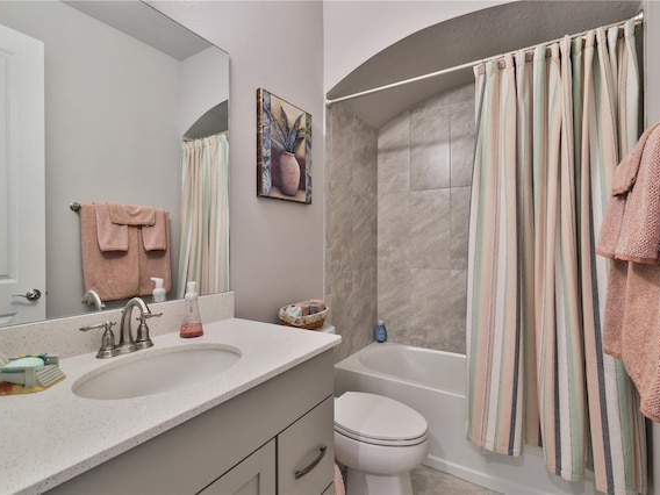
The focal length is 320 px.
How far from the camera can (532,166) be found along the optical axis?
153 centimetres

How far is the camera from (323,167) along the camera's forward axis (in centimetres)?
195

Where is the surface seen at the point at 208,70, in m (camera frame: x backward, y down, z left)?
(-1.24, -0.68, 0.47)

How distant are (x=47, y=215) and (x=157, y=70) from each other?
0.59 metres

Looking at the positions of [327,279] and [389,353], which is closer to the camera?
[327,279]

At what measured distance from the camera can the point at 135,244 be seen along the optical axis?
3.35 feet

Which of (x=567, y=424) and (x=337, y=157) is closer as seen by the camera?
(x=567, y=424)

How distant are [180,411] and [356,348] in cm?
184

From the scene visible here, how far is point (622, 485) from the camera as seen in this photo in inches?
49.9

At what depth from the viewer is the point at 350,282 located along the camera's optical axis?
2240 millimetres

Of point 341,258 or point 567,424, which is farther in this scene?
point 341,258

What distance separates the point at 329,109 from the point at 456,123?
92cm

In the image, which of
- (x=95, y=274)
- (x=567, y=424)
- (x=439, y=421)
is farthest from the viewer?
(x=439, y=421)

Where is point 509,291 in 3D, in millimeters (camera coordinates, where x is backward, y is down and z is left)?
(-1511, 200, -824)

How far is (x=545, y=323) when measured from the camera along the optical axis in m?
1.43

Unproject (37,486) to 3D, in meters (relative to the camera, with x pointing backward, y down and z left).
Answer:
(-0.39, 0.29, 0.35)

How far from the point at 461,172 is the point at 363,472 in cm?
187

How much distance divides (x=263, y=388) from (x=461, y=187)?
78.1 inches

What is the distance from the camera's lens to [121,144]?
97 cm

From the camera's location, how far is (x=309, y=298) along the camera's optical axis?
1865 mm

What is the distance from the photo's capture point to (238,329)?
1.13 m

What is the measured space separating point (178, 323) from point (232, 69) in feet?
3.45

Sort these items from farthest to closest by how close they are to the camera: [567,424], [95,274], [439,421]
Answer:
[439,421]
[567,424]
[95,274]
